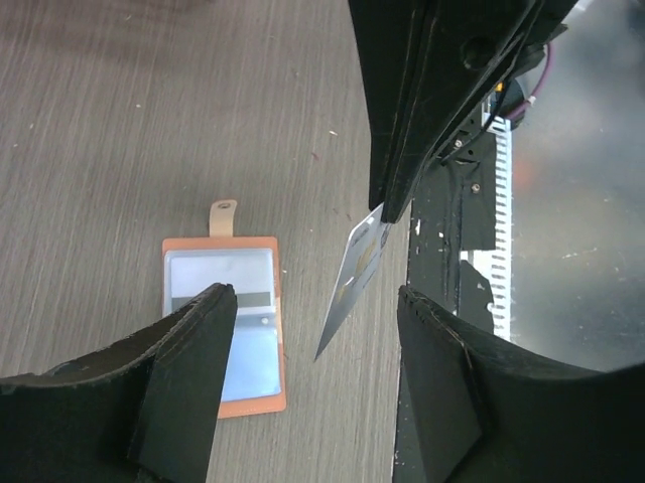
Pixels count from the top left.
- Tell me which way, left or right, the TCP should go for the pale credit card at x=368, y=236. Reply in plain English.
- Pretty sure it's right.
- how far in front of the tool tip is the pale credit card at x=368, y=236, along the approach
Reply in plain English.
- Looks like 0.017 m.
